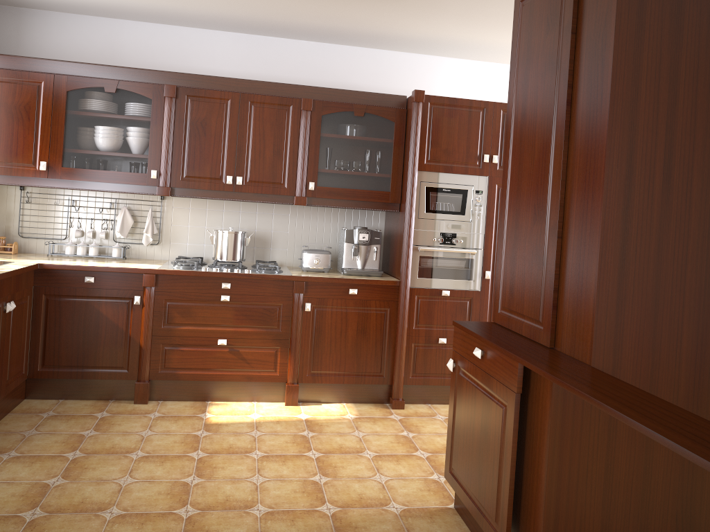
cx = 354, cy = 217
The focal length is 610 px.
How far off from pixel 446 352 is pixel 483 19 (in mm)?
2119

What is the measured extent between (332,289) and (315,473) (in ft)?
4.17

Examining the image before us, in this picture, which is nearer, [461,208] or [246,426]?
[246,426]

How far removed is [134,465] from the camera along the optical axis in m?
2.81

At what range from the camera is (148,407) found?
142 inches

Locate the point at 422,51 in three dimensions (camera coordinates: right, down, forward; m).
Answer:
(0.50, -1.21, 4.49)

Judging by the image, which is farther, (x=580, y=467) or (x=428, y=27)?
(x=428, y=27)

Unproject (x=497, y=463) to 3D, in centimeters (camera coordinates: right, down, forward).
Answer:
(49, 84, 209)

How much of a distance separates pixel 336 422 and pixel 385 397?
52 cm

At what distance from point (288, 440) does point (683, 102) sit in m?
2.45

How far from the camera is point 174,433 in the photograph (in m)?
3.24

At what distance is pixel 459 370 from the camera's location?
2.53 m

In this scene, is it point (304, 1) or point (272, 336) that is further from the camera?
point (272, 336)

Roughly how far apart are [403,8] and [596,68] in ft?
6.03

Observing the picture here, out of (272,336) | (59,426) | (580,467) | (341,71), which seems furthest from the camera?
(341,71)

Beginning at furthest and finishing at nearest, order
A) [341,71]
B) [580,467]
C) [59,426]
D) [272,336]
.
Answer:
[341,71]
[272,336]
[59,426]
[580,467]

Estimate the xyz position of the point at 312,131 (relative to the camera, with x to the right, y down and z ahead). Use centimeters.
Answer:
(-28, -55, 397)

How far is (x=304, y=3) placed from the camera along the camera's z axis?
363cm

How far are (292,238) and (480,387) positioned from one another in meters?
2.36

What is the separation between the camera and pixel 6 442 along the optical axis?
2974 mm

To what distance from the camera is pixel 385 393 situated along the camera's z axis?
399 cm

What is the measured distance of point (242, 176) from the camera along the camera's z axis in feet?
12.8

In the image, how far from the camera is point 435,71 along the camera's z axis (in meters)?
4.59
